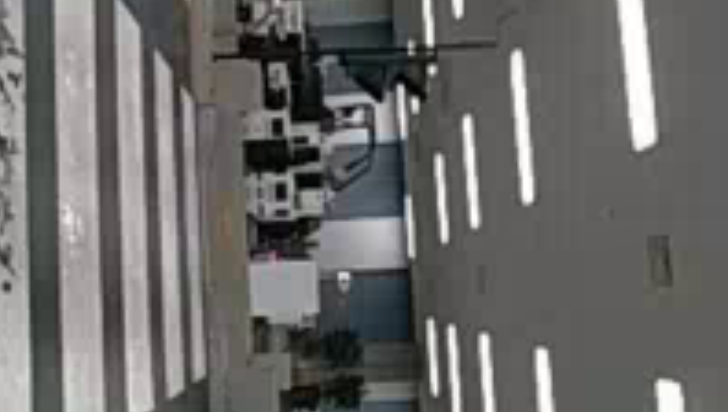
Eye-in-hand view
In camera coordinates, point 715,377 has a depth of 3.65 m.
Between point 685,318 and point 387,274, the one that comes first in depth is point 685,318.
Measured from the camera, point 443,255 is 11.28 m away.
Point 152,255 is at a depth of 4.61 m.
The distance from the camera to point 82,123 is 3.38 m.
